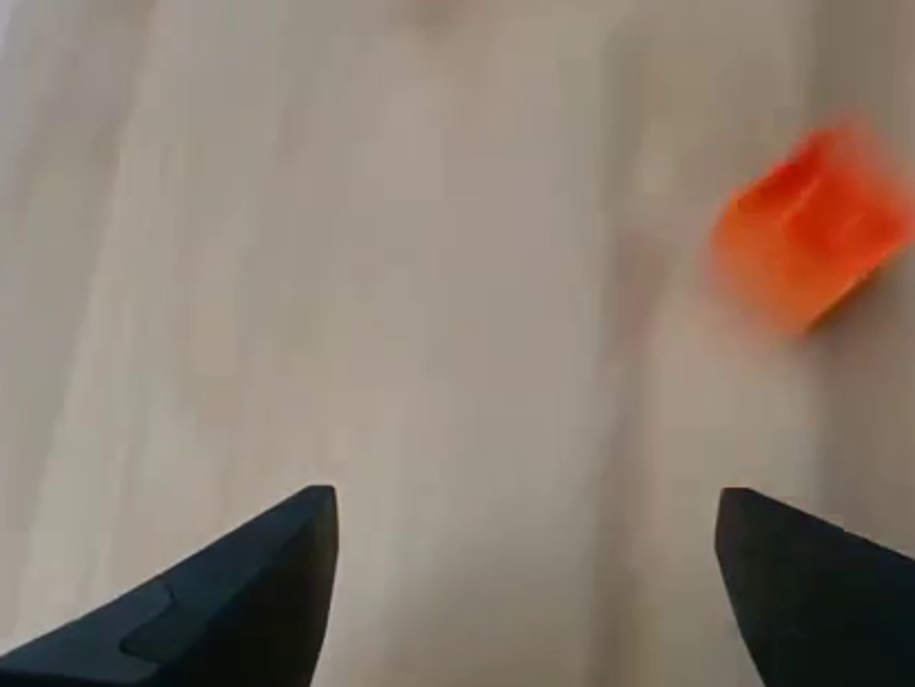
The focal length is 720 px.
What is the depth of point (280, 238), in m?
0.194
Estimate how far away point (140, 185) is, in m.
0.203
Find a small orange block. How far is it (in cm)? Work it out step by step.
Location: (820, 222)
Opposite edges: (771, 172), (861, 281)
Span in pixels = sqrt((861 - 771)^2 + (281 - 172)^2) = 141 px
True span ≈ 3.1 cm
Distance from the camera = focal length * true span / span in pixels = 720 * 3.1 / 141 = 15.8 cm
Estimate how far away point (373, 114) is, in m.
0.201
